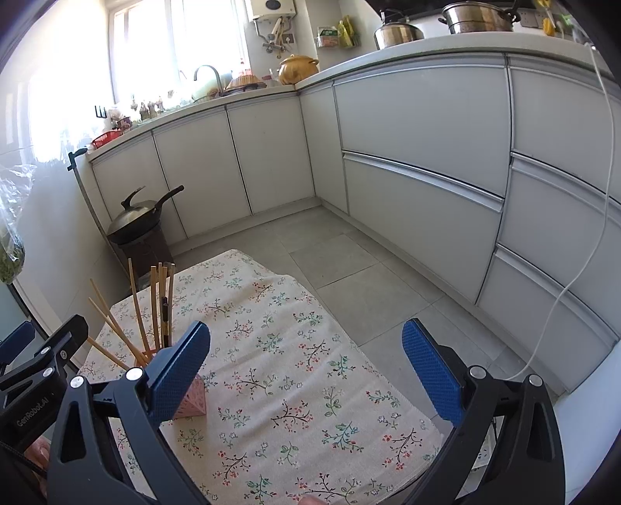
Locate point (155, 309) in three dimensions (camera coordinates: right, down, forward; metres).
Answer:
(-0.204, 0.071, 0.270)

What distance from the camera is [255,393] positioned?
314 mm

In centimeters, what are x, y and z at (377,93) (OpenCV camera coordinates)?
(22.7, -52.2, 61.2)

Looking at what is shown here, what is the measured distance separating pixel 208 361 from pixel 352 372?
0.250 m

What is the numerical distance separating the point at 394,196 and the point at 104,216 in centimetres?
142.5

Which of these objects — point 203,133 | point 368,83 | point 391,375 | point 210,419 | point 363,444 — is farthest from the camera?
point 203,133

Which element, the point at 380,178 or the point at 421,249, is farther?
the point at 380,178

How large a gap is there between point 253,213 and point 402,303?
0.975m

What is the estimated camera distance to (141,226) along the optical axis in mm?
858

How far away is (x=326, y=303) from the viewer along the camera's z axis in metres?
0.819

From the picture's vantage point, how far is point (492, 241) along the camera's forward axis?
1.486ft

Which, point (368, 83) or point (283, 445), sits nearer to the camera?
point (283, 445)

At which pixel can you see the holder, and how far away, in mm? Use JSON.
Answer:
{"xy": [190, 401], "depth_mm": 259}

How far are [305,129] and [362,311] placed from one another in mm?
1026

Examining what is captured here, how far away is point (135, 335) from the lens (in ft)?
1.396

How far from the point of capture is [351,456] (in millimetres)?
213

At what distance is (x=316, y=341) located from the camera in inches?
14.94

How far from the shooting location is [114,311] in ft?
1.717
